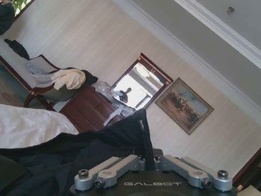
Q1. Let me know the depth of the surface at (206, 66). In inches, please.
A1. That's 142.2 in.

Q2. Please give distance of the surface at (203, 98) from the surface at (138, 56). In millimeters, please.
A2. Estimated: 1370 mm.

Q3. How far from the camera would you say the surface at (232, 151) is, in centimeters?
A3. Close to 336.7 cm.

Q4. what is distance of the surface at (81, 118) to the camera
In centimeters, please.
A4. Somewhere near 324.9 cm.

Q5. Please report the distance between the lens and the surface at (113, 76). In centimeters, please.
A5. Close to 380.2 cm.

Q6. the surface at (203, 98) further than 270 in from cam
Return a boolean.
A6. False

